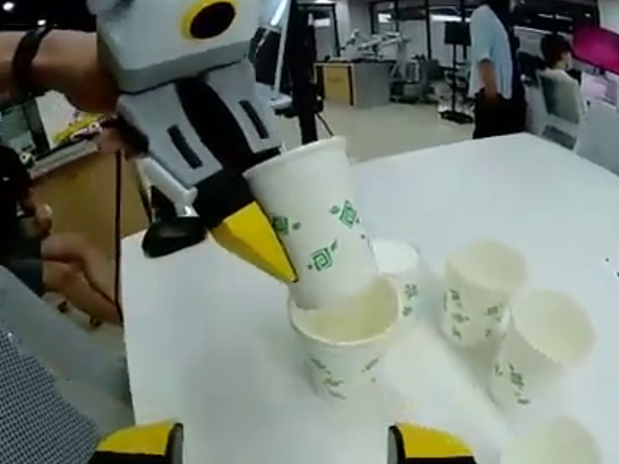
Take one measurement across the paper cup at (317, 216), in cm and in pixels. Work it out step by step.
Actual size ≈ 8.0 cm
Endpoints: (290, 151), (351, 295)
Size in pixels = sqrt((351 - 290)^2 + (295 - 151)^2) = 156 px
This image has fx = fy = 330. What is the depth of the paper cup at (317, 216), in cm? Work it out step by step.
Depth = focal length * actual size / size in pixels = 330 * 8.0 / 156 = 16.9 cm
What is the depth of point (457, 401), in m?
0.228
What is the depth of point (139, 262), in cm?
44.4
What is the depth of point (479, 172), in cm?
56.7
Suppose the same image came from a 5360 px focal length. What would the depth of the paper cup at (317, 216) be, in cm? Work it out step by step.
Depth = focal length * actual size / size in pixels = 5360 * 8.0 / 156 = 274.9 cm
